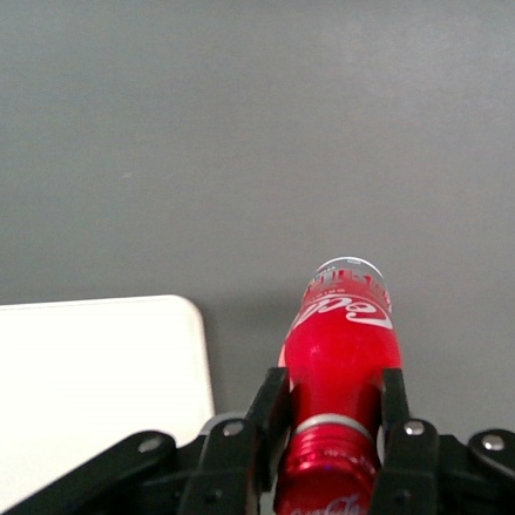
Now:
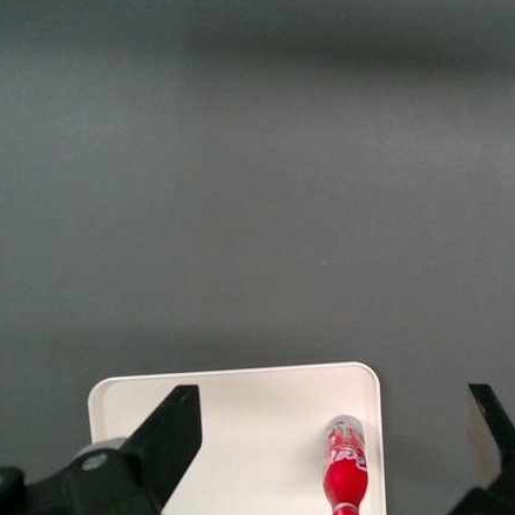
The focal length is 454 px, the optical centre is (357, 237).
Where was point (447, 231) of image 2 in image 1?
[275, 130]
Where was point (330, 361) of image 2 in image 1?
[140, 292]
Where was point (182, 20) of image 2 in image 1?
out of view
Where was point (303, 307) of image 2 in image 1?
[102, 226]
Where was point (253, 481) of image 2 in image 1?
[61, 430]
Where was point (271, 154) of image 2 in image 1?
[44, 31]
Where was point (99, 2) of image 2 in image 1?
out of view
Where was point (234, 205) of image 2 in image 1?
[4, 99]
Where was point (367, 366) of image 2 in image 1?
[185, 297]
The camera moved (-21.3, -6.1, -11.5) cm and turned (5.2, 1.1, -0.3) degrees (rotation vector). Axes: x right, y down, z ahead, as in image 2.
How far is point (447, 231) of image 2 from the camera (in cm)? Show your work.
Match in image 1: (275, 130)
Lens distortion: small
Corrected for the turn = (275, 130) rotated by (-5.2, -1.1, 0.3) degrees = (268, 172)
Parallax in x = 268 - 447 = -179 px
Pixels from centre = 268 - 357 = -89 px
Depth = (focal length * move right - pixels from centre * move ahead) / parallax = (454 * (-21.3) - (-89) * (-11.5)) / (-179) = (-9670.2 - 1023.5) / (-179) = -10693.7 / (-179) = 59.7 cm
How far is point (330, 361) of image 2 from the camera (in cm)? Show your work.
Match in image 1: (140, 292)
Lens distortion: small
Corrected for the turn = (140, 292) rotated by (-5.2, -1.1, 0.3) degrees = (125, 334)
Parallax in x = 125 - 330 = -205 px
Pixels from centre = 125 - 357 = -232 px
Depth = (focal length * move right - pixels from centre * move ahead) / parallax = (454 * (-21.3) - (-232) * (-11.5)) / (-205) = (-9670.2 - 2668) / (-205) = -12338.2 / (-205) = 60.2 cm
